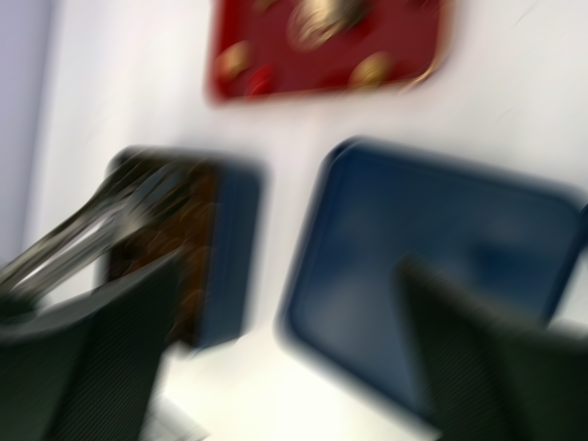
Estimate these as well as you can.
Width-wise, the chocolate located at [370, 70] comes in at 2.4 cm.
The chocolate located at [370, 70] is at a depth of 27.8 cm.
